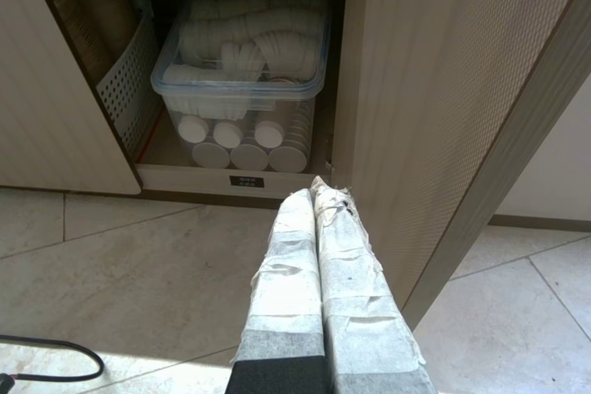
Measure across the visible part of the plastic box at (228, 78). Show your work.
Real size ≈ 30.4 cm
Opposite edges: (152, 74), (322, 85)
Size in pixels = √((322 − 152)² + (85 − 74)²) = 170 px
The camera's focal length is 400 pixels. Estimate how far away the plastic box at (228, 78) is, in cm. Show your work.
Distance from the camera = focal length × real size ÷ size in pixels = 400 × 30.4 ÷ 170 = 71.5 cm
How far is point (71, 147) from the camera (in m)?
0.782
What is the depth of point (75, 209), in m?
0.942
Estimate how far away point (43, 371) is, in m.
0.726
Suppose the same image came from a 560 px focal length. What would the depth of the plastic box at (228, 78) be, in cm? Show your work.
Distance from the camera = focal length × real size ÷ size in pixels = 560 × 30.4 ÷ 170 = 100.1 cm
